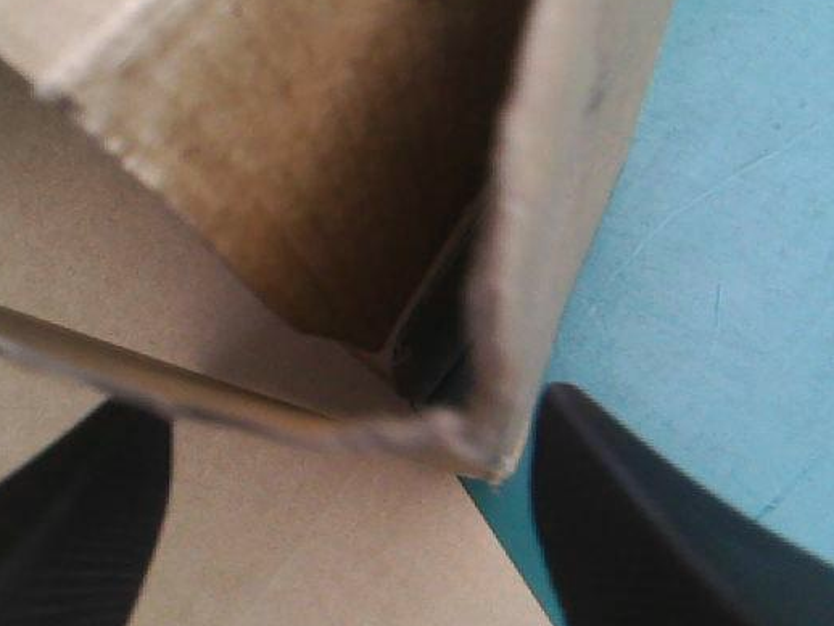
Question: gripper axis vs the teal-green cover seen at [731, 201]: inside 2 inches? Yes or no?
Answer: no

Question: How much does the wrist need to advance for the fingertips to be even with the teal-green cover seen at [731, 201]?
Answer: 4.6 inches

